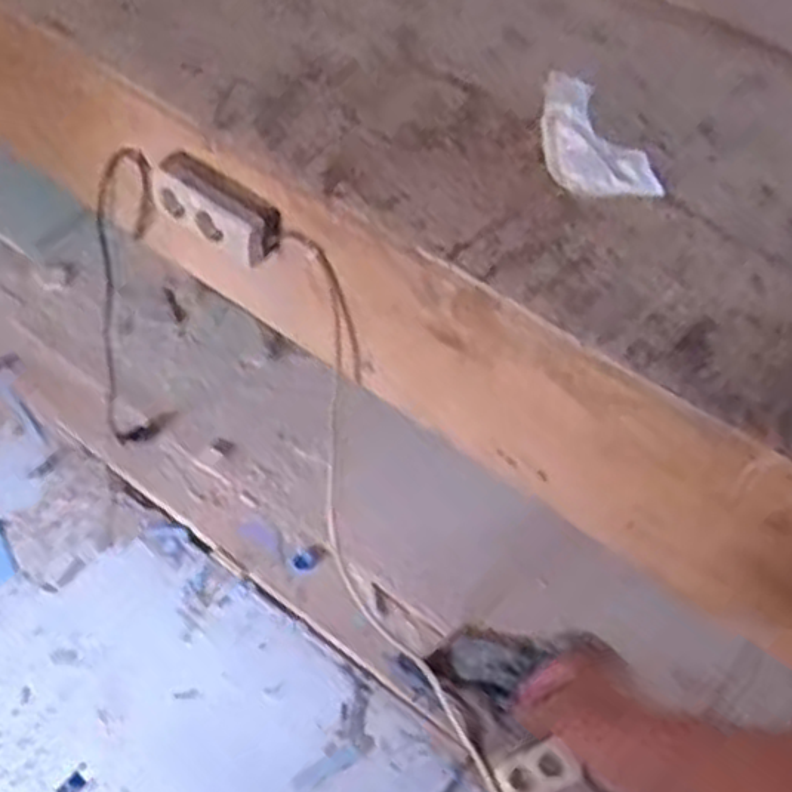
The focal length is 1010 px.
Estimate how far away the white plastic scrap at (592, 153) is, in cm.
94.8
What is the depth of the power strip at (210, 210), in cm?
103.0
